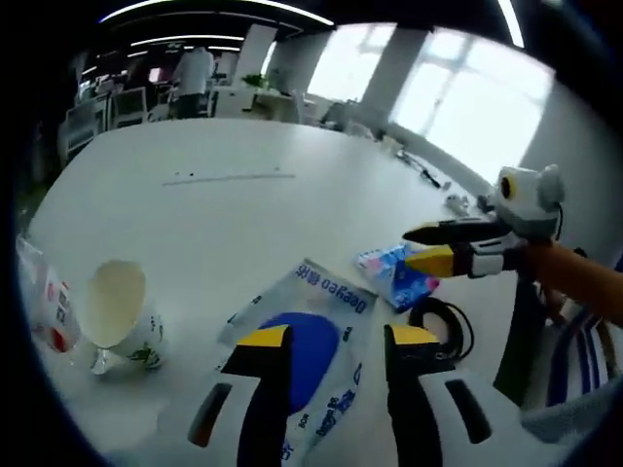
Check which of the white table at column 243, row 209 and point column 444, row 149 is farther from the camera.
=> Point column 444, row 149.
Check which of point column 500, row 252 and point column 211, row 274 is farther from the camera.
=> Point column 211, row 274.
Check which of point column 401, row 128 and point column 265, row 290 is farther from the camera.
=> Point column 401, row 128.
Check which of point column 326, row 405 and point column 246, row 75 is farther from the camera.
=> Point column 246, row 75.
